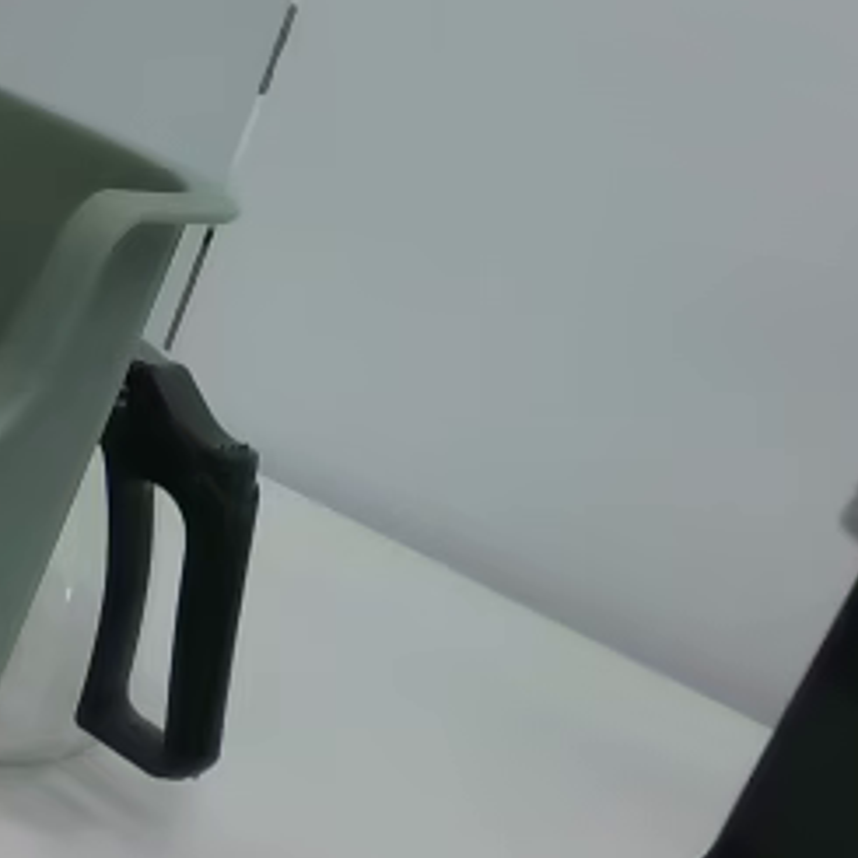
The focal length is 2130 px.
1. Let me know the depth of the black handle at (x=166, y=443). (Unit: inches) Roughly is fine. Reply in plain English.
In camera coordinates, the black handle at (x=166, y=443) has a depth of 22 inches.
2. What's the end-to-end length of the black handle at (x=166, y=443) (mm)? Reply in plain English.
Lengthwise, the black handle at (x=166, y=443) comes in at around 108 millimeters.
